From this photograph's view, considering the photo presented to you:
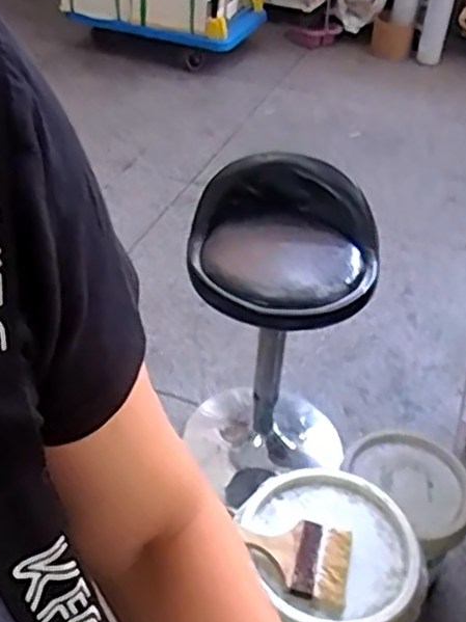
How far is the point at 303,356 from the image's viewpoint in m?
1.935

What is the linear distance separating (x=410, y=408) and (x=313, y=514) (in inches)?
33.60

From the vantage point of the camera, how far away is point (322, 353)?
1956mm

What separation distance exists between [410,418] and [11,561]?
166.5 centimetres

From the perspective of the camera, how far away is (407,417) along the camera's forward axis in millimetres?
1801

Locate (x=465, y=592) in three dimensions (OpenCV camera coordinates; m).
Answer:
(0.447, 0.540, 1.420)

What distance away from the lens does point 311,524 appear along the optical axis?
1003 millimetres

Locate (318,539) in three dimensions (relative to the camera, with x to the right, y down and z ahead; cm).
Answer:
(11.4, 30.5, 98.5)

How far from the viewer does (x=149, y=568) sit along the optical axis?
37.3 centimetres

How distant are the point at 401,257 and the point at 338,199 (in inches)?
40.18

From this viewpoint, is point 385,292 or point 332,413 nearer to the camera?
point 332,413

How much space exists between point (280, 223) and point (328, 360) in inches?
26.13

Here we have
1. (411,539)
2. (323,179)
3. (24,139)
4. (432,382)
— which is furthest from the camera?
(432,382)

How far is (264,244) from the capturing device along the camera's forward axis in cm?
134.0

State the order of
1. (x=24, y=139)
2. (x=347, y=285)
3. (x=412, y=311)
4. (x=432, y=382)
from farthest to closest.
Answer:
(x=412, y=311) > (x=432, y=382) > (x=347, y=285) > (x=24, y=139)

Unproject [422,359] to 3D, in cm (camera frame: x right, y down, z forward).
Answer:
(50.8, 12.9, 194.2)

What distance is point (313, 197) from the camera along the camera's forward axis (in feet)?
4.571

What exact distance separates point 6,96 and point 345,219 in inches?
46.97

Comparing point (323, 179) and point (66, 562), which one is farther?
point (323, 179)

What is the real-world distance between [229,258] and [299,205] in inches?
7.30

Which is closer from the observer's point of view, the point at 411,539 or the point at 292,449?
the point at 411,539

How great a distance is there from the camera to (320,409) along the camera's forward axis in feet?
5.903

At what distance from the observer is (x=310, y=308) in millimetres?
1214
